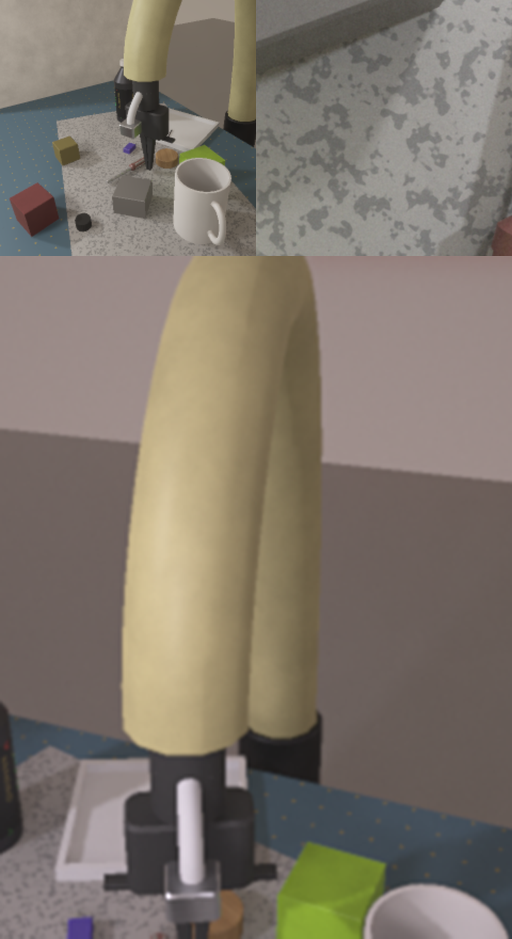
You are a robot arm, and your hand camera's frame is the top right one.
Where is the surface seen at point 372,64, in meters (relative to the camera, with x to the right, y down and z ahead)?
(-0.003, -0.019, 0.129)

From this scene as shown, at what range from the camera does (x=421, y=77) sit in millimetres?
130

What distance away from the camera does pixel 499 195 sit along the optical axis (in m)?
0.13

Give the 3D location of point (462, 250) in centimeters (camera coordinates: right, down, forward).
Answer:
(2.4, 3.7, 13.5)

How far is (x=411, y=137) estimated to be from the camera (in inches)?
5.19

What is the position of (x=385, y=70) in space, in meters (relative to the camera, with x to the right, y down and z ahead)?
(0.001, -0.017, 0.130)

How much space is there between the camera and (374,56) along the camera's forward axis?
12.9 cm

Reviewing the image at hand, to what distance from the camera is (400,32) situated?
5.05 inches

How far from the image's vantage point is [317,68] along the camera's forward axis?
0.13 meters

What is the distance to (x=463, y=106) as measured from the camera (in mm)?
130

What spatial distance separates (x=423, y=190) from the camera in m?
0.13

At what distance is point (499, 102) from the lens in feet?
0.43
